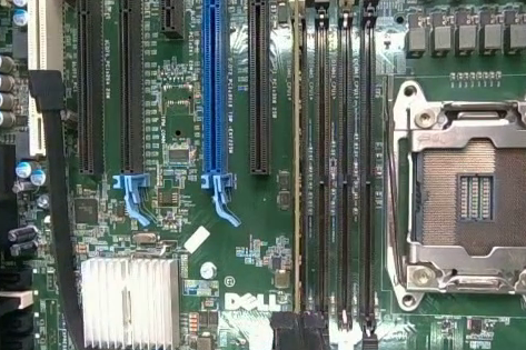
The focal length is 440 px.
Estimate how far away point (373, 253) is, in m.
0.197
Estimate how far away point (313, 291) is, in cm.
20.0
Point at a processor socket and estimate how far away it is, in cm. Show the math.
Pixel: (478, 198)
Edges: (477, 102), (477, 292)
Apparent size = 292 − 102 = 190 px
Actual size ≈ 8.3 cm
Distance from the camera = focal length × actual size / apparent size = 440 × 8.3 / 190 = 19.2 cm
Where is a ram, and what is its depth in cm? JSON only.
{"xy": [297, 155], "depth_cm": 19.6}
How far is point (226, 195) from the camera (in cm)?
20.4
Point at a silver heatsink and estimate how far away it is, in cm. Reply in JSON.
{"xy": [130, 300], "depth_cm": 20.1}
